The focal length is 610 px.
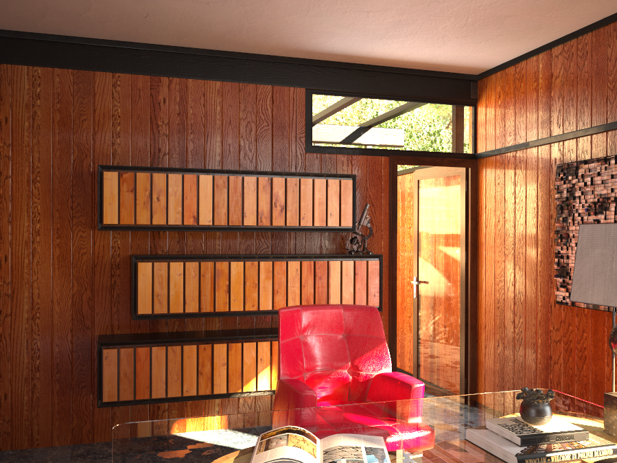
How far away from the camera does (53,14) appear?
136 inches

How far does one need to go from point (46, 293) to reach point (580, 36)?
11.9 feet

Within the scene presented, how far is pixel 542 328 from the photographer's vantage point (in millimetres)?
4009

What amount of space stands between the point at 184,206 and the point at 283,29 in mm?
1234

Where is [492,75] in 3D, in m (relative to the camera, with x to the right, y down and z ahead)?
(1.37, -1.16, 4.57)

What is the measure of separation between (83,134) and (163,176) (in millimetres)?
635

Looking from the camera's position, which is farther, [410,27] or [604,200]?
[410,27]

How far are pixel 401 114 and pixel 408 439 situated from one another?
2998 millimetres

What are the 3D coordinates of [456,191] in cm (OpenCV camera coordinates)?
(119, -32, 489)

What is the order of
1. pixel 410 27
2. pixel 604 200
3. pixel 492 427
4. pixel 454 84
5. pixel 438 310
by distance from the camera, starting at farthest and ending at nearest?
pixel 438 310 > pixel 454 84 > pixel 410 27 > pixel 604 200 > pixel 492 427

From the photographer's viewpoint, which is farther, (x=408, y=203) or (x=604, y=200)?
(x=408, y=203)

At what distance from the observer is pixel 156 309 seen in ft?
12.1

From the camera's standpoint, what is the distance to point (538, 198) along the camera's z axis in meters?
4.07

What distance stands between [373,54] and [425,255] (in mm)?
1828

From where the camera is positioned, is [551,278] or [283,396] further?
[551,278]

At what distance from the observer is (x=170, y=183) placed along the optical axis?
3714 mm

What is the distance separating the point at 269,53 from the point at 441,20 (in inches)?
48.2

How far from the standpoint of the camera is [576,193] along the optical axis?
3.64 metres

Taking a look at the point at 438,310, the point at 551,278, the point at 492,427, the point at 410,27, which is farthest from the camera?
the point at 438,310

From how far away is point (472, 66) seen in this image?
4496mm

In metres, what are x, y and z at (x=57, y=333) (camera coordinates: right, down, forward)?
(-1.58, 0.64, 3.80)

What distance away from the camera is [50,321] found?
379 centimetres

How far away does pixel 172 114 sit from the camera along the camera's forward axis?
4036 mm
